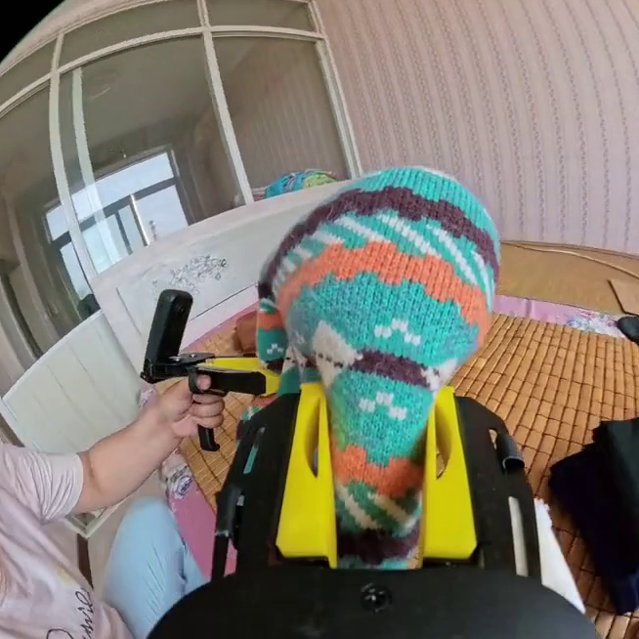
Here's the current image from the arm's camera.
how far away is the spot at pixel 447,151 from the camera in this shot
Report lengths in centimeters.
about 150.2cm
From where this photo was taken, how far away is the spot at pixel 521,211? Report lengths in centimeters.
about 132.4cm
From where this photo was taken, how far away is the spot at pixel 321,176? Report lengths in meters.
about 1.943m
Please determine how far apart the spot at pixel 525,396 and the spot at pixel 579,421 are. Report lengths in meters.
about 0.116m
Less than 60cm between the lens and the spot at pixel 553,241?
no
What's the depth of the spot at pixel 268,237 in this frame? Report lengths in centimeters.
about 160.3cm
